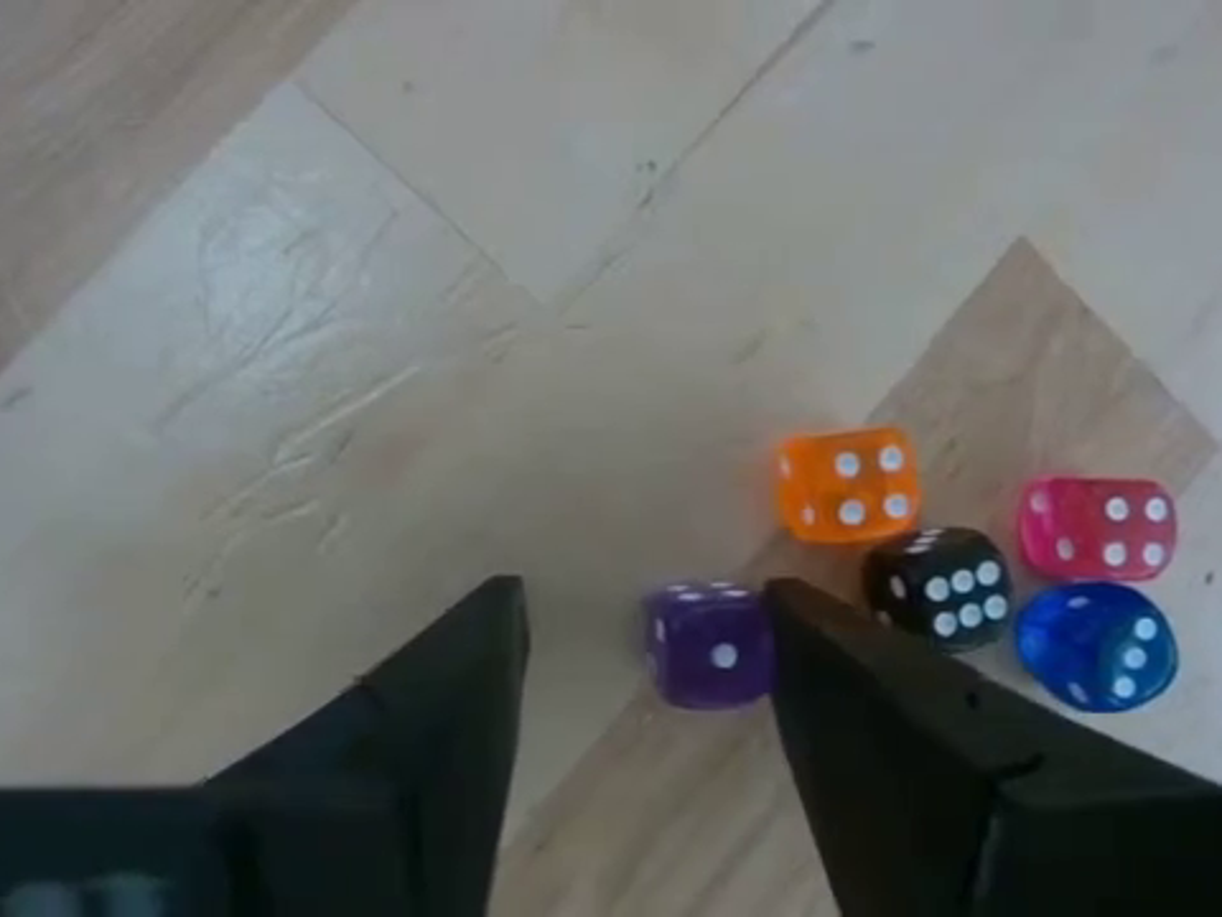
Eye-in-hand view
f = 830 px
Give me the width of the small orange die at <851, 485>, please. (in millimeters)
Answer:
17 mm
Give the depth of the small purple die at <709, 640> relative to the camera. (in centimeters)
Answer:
10.3 cm
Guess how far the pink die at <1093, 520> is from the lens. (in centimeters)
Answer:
10.9 cm
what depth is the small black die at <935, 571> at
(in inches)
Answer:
4.1 in
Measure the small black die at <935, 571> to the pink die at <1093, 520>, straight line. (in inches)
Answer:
0.9 in
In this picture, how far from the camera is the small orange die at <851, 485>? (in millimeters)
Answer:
101 mm
